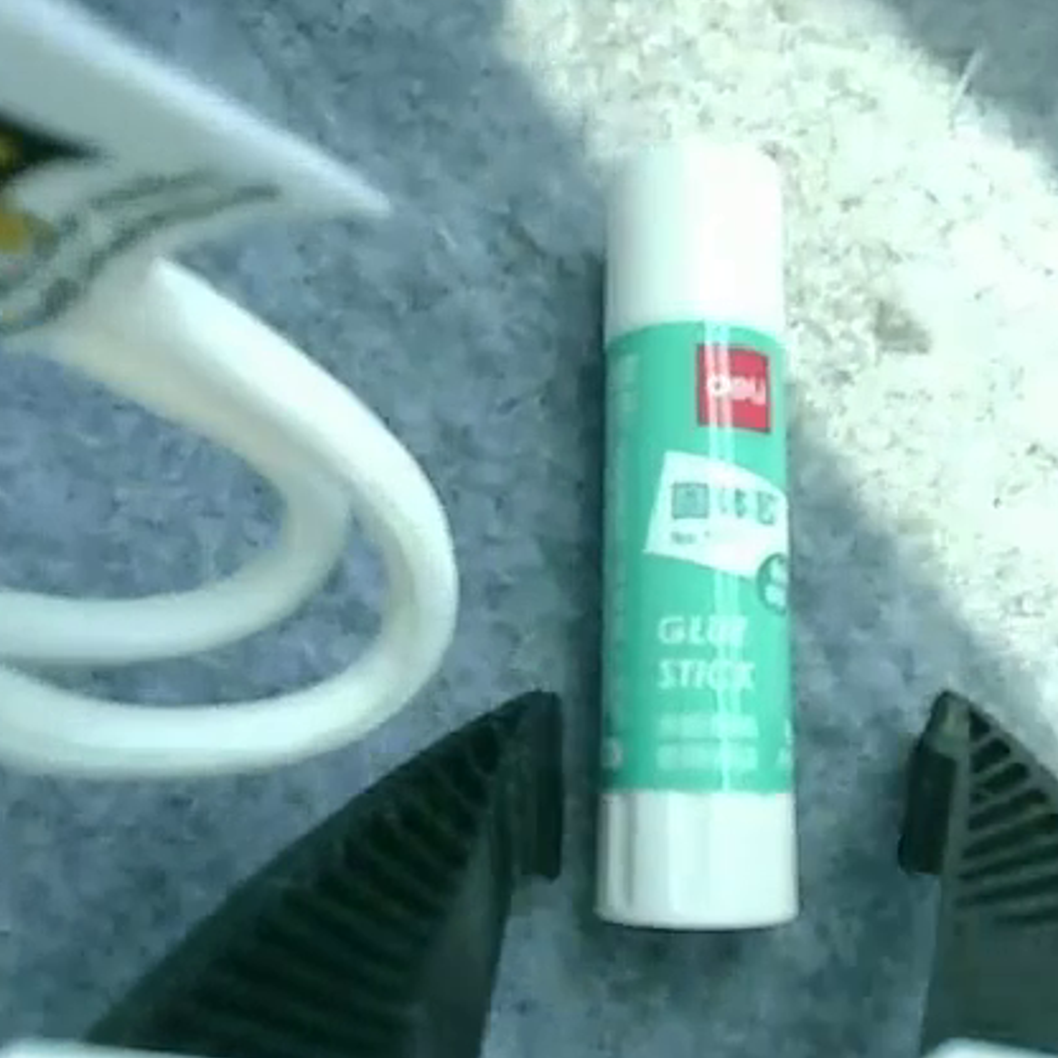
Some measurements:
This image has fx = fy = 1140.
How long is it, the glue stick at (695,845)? 8.2 cm
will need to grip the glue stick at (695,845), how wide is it 1.9 cm
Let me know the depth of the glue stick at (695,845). 10.8 cm
